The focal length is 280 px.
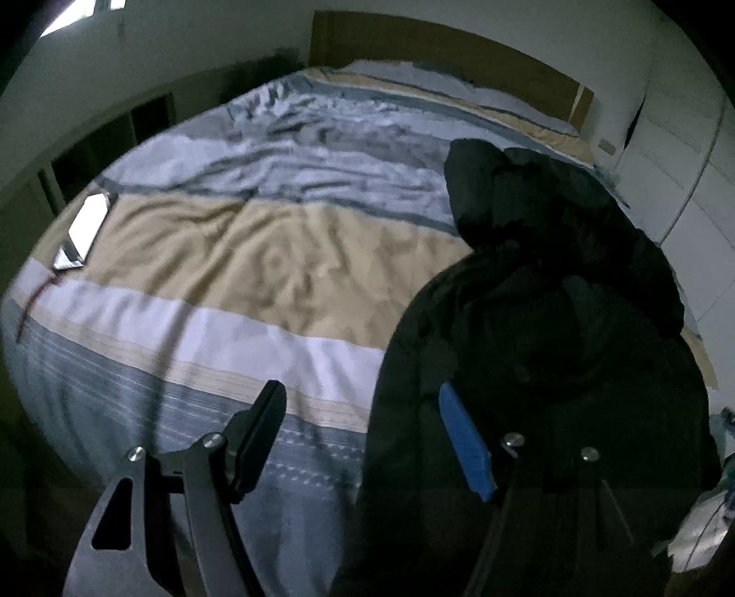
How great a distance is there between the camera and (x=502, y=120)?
3.516 ft

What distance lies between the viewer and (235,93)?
119.2 centimetres

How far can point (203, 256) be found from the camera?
0.262 meters

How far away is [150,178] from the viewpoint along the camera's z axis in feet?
1.089

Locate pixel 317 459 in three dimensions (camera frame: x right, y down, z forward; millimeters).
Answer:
(-31, 99, 166)

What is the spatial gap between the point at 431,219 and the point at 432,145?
1.124 ft

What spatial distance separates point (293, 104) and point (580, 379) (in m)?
0.908

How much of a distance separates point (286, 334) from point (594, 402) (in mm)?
250

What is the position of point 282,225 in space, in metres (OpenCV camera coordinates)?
(-0.094, -0.095, 0.305)

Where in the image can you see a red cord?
[32, 302]

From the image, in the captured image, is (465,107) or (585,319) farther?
(465,107)

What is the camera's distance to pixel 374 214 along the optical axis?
0.335 meters

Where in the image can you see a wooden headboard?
(437, 50)

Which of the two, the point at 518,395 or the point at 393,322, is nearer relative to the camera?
the point at 518,395

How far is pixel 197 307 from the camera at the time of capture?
0.224 m

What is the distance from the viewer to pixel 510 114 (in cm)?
108.2

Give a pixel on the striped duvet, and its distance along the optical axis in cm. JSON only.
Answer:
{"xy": [252, 256], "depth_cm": 27.1}

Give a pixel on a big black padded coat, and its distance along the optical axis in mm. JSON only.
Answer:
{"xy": [551, 345], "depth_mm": 182}

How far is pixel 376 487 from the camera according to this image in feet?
0.447

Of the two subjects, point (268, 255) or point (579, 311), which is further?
point (268, 255)

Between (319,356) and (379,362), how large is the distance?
0.048 m
